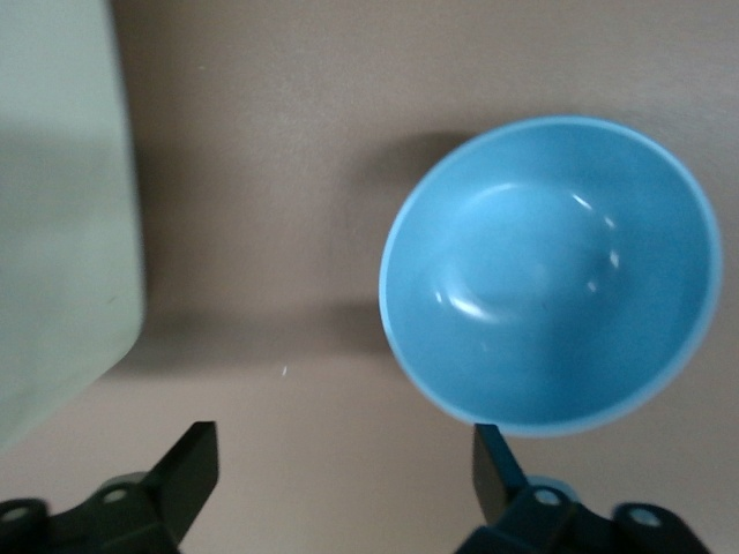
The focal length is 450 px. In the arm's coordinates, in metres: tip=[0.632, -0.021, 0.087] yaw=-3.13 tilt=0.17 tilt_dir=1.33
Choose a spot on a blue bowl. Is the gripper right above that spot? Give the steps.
Blue bowl: at (550, 271)
Going straight down, the gripper lands at: (361, 352)
Error right in the image ≈ 0.097 m
Error up in the image ≈ 0.048 m
Image right, in the arm's axes = (cos(yaw), sin(yaw)) = (cos(-3.13), sin(-3.13)) = (-1.000, -0.012)
Image up, in the arm's axes = (-sin(yaw), cos(yaw)) = (0.012, -1.000)
Move = error right × image right + error up × image up = 0.097 × (-1.000, -0.012) + 0.048 × (0.012, -1.000) = (-0.096, -0.049) m
Goal = tip + move = (0.632, -0.021) + (-0.096, -0.049) = (0.536, -0.070) m
Length of the move = √((-0.096)² + (-0.049)²) = 0.108 m
Lined up (within 0.02 m)? 0.108 ≥ 0.02, so no
